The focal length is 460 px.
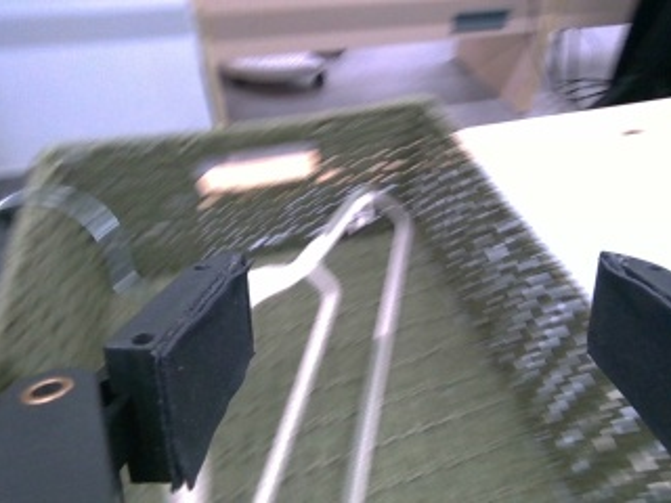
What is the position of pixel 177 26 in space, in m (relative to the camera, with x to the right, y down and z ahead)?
(-0.414, -0.595, 1.232)

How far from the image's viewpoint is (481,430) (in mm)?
274

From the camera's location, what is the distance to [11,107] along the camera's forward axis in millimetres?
1245

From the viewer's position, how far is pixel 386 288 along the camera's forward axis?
0.35 meters

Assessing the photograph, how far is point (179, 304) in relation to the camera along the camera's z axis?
79 millimetres

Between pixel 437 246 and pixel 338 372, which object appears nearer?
pixel 338 372

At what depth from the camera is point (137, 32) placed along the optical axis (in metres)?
1.22

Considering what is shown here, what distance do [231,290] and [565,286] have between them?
7.04 inches

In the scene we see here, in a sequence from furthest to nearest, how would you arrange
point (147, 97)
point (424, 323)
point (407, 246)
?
point (147, 97)
point (407, 246)
point (424, 323)

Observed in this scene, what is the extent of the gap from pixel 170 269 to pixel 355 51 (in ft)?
6.79

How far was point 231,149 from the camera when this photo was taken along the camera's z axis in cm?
31.5

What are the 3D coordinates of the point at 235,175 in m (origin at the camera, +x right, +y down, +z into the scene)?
(-0.078, -0.061, 0.371)

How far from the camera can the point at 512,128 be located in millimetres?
569

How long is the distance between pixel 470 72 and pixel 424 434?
6.770 ft

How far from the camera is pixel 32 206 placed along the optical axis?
0.26 metres

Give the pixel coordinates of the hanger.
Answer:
[323, 304]

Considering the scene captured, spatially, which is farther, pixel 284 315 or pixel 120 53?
pixel 120 53

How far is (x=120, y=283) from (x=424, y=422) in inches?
9.79
